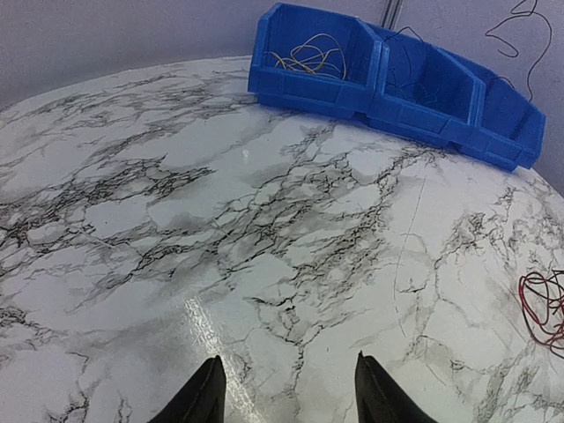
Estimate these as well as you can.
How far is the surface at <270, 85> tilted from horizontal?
89°
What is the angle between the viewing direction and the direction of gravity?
44°
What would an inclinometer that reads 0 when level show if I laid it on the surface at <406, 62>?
88°
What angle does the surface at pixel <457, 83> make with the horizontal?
89°
